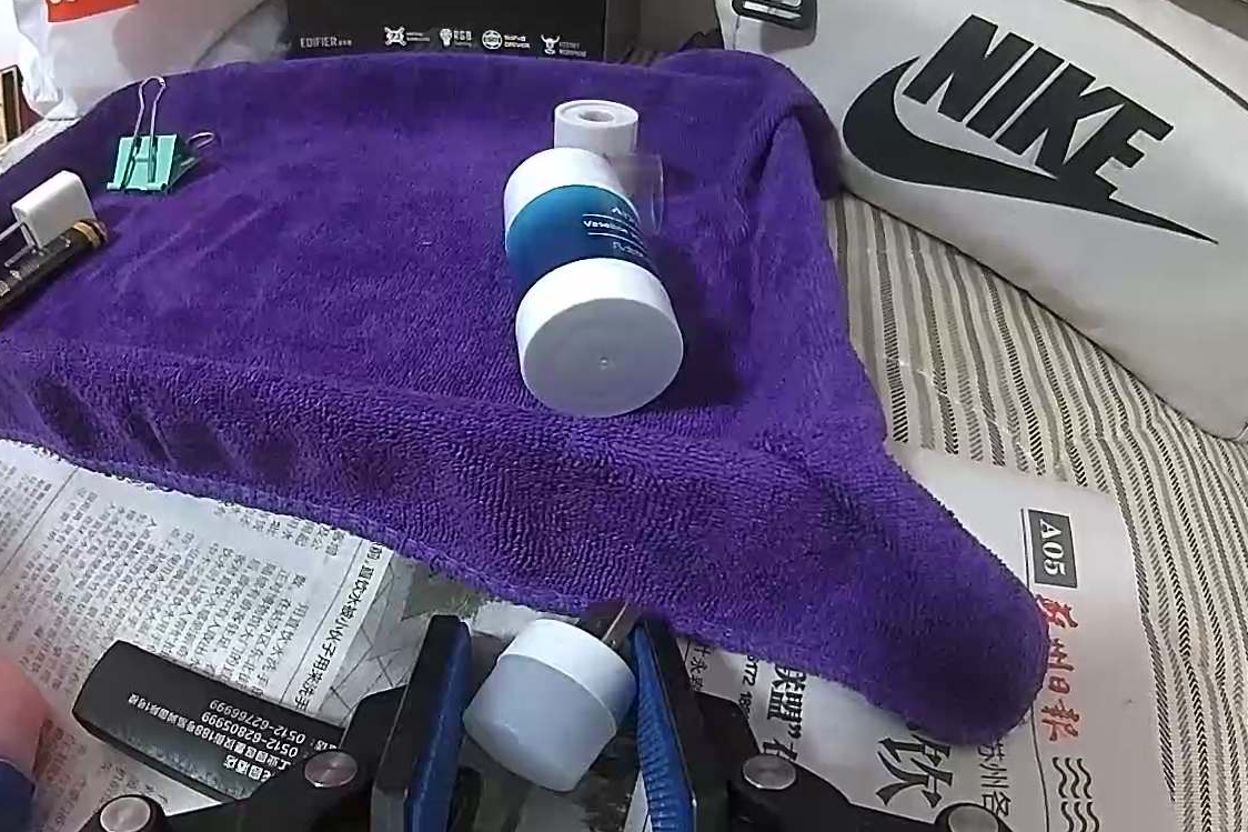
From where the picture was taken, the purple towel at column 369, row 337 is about 7.1 inches away.
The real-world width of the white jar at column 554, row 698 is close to 0.9 inches.
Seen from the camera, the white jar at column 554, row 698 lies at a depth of 4.1 inches.
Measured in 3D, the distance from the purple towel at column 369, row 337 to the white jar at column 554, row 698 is 4.6 inches.
